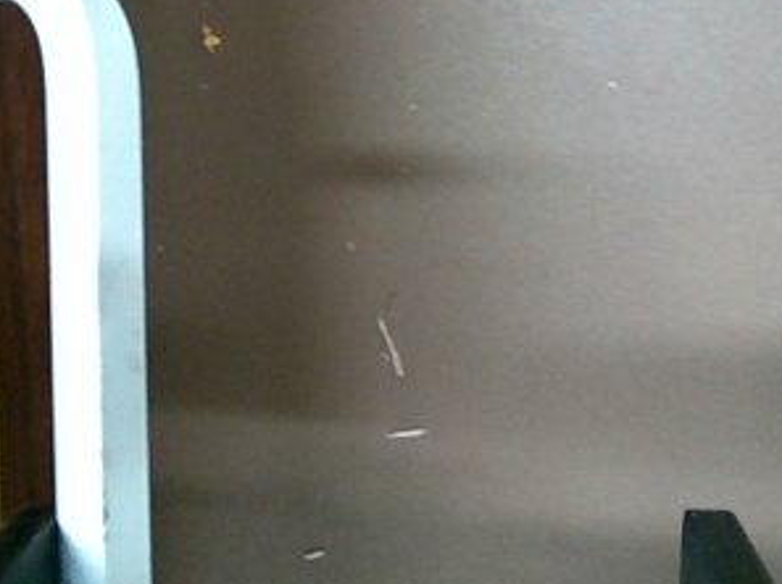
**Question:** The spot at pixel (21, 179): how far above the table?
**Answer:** 0.119 m

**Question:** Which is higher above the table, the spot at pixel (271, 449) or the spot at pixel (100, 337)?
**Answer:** the spot at pixel (100, 337)

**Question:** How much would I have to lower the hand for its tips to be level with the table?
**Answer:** 0.117 m

